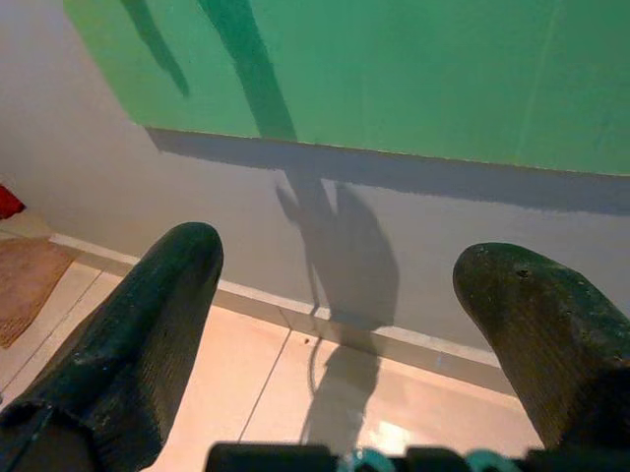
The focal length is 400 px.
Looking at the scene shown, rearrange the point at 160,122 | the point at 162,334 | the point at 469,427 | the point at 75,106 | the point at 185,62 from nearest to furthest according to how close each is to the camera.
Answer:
the point at 162,334 < the point at 185,62 < the point at 160,122 < the point at 75,106 < the point at 469,427

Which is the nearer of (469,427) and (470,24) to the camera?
(470,24)

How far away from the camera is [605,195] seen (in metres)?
0.298

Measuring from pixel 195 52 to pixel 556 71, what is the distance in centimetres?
28.0

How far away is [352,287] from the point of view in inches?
23.30

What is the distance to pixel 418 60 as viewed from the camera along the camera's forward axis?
0.270 m

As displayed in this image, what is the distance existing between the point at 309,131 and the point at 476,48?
158mm

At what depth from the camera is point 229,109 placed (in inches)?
15.06

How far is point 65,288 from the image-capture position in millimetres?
979

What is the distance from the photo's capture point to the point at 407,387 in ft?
2.187

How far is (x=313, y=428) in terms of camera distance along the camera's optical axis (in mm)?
667

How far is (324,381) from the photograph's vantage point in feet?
2.323

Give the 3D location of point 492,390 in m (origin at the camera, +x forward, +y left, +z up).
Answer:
(0.633, -0.293, -0.258)

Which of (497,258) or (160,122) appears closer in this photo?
(497,258)

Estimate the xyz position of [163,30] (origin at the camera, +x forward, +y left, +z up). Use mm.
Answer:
(341, 127, 174)

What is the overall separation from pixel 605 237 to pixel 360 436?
0.484 metres

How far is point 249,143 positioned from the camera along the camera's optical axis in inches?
16.47

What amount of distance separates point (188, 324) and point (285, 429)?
678 millimetres

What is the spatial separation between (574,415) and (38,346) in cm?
108.4

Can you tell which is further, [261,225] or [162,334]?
[261,225]

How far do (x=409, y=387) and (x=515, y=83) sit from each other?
549 millimetres

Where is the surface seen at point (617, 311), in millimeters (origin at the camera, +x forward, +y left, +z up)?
(66, -52, -13)

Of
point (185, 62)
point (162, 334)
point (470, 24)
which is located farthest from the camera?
point (185, 62)
